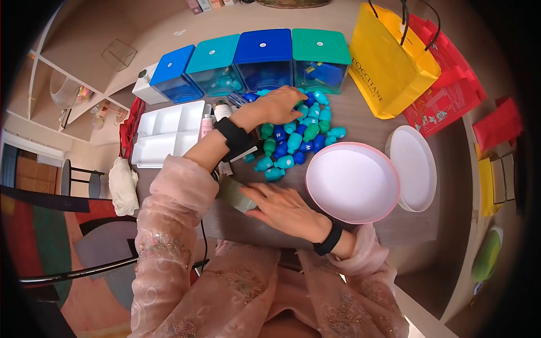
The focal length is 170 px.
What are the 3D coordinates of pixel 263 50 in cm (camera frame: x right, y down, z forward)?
(0.0, -26.3, 29.2)

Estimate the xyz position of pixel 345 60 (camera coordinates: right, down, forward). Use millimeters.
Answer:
(163, -230, 261)

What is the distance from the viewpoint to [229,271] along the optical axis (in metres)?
0.232

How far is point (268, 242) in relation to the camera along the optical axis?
1.230 ft

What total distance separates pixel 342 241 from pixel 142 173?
561 mm

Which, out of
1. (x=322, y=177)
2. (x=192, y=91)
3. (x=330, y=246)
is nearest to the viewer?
(x=330, y=246)

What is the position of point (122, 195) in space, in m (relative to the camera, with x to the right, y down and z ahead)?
(-0.430, 0.059, 0.398)

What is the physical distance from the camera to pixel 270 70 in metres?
0.404

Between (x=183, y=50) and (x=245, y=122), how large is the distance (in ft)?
1.088

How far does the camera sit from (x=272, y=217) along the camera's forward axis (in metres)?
0.275

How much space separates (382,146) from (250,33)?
413mm

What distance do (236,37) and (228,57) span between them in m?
0.078

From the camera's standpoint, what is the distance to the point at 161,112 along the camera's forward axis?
0.419m

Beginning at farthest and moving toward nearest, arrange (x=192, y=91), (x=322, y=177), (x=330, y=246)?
(x=192, y=91), (x=322, y=177), (x=330, y=246)

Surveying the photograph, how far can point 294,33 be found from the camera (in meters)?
0.286

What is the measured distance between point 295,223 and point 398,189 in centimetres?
22.9

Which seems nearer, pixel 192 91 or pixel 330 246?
pixel 330 246

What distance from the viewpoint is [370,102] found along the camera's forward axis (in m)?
0.346

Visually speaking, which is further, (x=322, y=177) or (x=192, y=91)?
(x=192, y=91)

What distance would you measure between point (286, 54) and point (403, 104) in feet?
0.867

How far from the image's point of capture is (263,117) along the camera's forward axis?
0.841 ft

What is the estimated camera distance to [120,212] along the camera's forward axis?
14.99 inches
